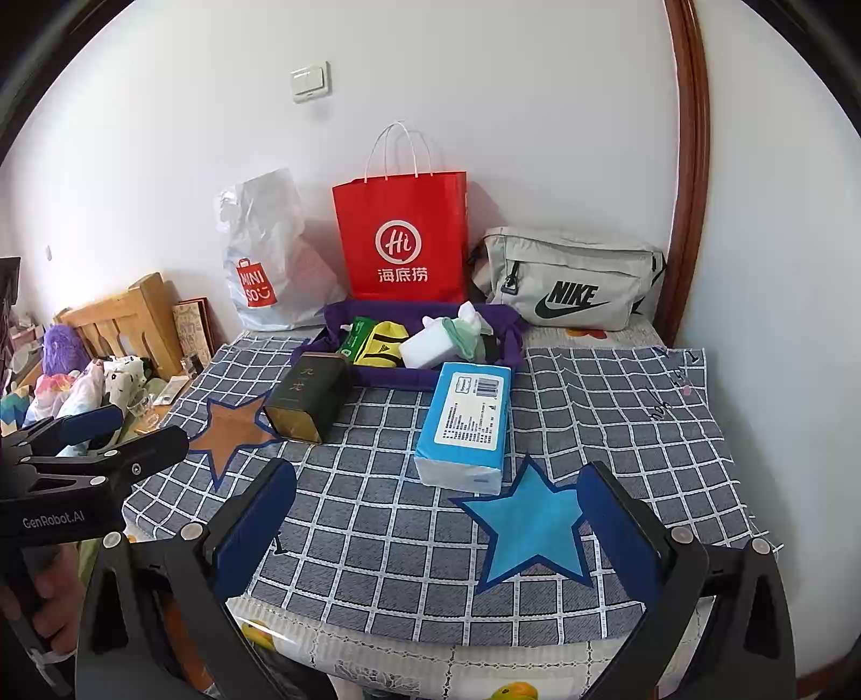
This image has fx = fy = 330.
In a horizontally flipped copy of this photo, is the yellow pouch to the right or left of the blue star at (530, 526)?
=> Right.
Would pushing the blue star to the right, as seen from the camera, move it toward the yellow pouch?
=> No.
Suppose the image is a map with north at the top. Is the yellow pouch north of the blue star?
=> Yes.
